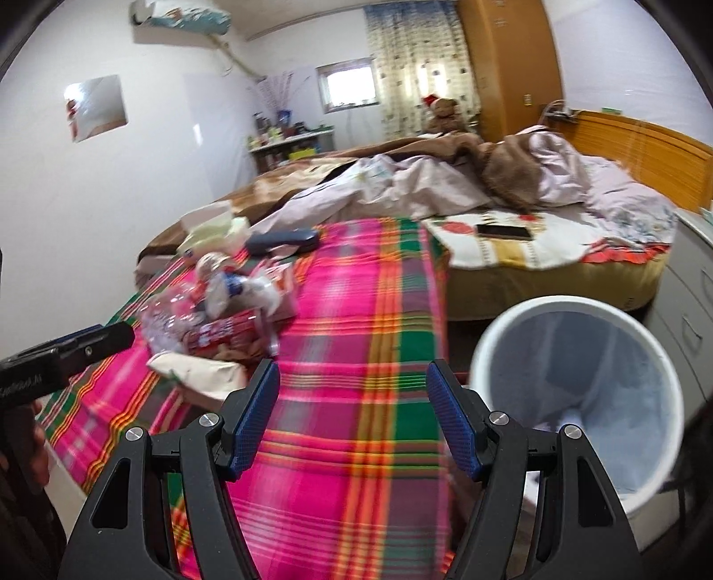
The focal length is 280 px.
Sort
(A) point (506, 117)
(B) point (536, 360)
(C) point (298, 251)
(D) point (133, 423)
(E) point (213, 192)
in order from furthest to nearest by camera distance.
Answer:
(E) point (213, 192), (A) point (506, 117), (C) point (298, 251), (B) point (536, 360), (D) point (133, 423)

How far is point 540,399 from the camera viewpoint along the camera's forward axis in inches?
11.10

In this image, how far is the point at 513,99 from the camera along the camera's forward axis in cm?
123.9

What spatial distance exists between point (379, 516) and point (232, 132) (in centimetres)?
257.0

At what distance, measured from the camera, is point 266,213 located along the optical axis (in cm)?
66.9

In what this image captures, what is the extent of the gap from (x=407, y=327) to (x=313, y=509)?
0.597 ft

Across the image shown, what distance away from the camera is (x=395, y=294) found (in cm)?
30.9

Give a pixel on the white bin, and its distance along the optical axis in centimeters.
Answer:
(575, 402), 25.4 centimeters

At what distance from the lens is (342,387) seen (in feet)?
0.720

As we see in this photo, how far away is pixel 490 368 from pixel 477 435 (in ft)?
0.522

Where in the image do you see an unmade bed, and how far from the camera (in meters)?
(513, 192), 0.719 meters

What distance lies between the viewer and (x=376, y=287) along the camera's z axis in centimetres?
32.6

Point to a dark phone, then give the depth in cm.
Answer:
(504, 232), 62.1 cm

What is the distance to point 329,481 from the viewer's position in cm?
15.4

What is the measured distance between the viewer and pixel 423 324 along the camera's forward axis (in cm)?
26.2

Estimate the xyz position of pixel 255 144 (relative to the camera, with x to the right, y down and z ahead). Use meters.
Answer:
(-0.872, -1.422, 2.180)

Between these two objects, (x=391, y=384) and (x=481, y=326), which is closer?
(x=391, y=384)

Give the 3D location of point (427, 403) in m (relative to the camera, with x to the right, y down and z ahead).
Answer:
(0.059, 0.081, 0.192)

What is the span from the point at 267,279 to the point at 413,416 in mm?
209

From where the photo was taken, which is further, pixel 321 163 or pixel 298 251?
pixel 321 163
